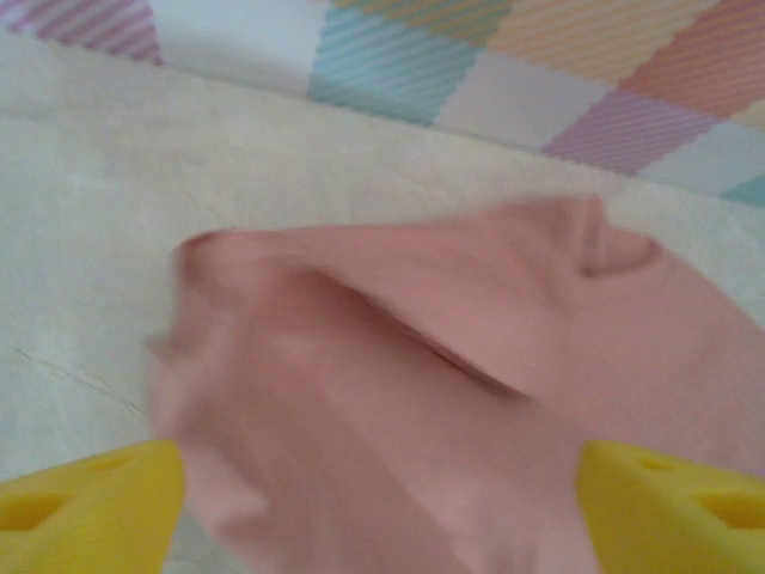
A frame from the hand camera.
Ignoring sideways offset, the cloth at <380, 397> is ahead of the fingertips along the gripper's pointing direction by 14 centimetres.
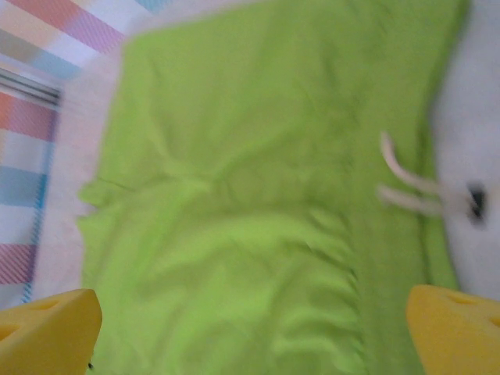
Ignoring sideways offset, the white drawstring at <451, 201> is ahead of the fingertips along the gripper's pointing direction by 12 centimetres.
